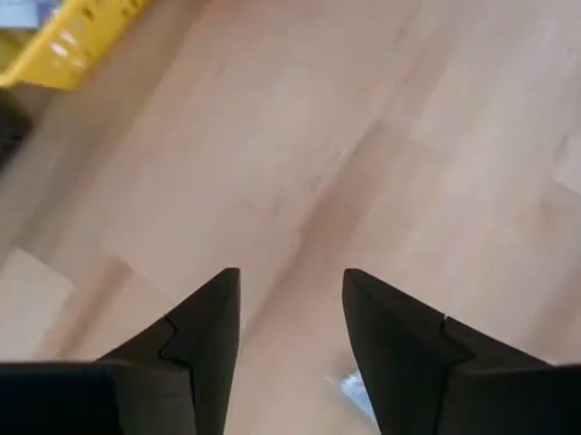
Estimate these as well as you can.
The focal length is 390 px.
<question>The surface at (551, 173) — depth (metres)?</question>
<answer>About 0.214 m.</answer>
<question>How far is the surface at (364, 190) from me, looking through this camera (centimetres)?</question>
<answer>Close to 21.2 cm.</answer>
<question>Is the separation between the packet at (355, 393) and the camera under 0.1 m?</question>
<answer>no</answer>
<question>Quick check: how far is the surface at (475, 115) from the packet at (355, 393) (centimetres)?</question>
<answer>Roughly 16.0 cm.</answer>
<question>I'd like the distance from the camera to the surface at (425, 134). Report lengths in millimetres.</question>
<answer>It's 213 mm away.</answer>
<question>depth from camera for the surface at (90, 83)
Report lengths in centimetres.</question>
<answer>Roughly 20.8 cm from the viewpoint.</answer>
